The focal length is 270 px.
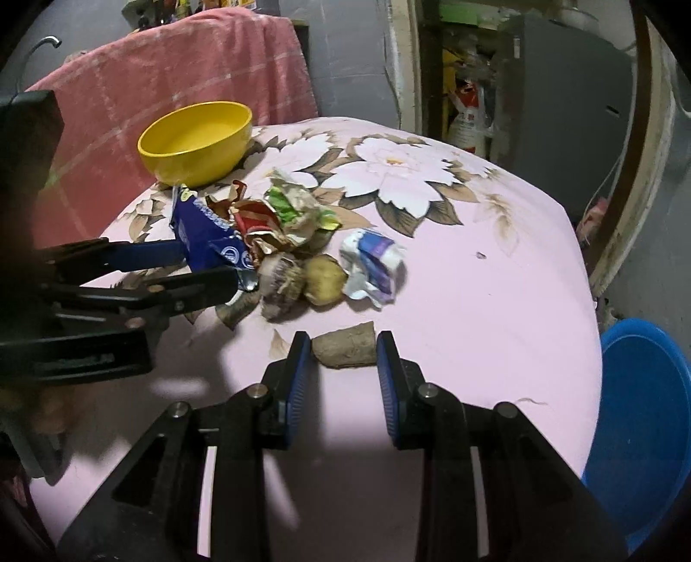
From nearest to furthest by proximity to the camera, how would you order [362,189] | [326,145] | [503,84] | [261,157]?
[362,189] < [326,145] < [261,157] < [503,84]

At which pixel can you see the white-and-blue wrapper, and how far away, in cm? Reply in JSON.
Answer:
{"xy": [374, 263], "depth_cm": 13.8}

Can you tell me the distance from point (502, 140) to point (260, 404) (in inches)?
51.73

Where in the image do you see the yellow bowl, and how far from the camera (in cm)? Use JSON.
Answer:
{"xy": [196, 140], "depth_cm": 28.5}

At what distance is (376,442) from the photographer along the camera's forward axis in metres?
0.093

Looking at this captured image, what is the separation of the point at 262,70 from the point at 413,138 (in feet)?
1.111

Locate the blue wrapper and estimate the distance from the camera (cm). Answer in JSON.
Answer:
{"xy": [204, 232], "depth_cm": 15.6}

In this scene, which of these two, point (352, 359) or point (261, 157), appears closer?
point (352, 359)

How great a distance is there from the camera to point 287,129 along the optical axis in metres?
0.299

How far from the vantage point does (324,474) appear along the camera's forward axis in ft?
0.278

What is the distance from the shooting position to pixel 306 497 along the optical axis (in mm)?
78

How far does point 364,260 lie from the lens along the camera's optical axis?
139mm

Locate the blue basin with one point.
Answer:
(642, 428)

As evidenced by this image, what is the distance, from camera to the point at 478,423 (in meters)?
0.063

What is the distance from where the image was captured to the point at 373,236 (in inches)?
5.65

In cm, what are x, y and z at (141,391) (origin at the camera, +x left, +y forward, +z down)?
(11.2, 10.6, 6.6)

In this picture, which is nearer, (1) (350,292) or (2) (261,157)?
(1) (350,292)

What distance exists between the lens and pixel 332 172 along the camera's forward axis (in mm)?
223

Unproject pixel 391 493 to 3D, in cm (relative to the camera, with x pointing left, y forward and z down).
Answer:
(-2.0, 7.7, 8.6)

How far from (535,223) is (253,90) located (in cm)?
47.0

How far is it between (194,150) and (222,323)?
171 mm
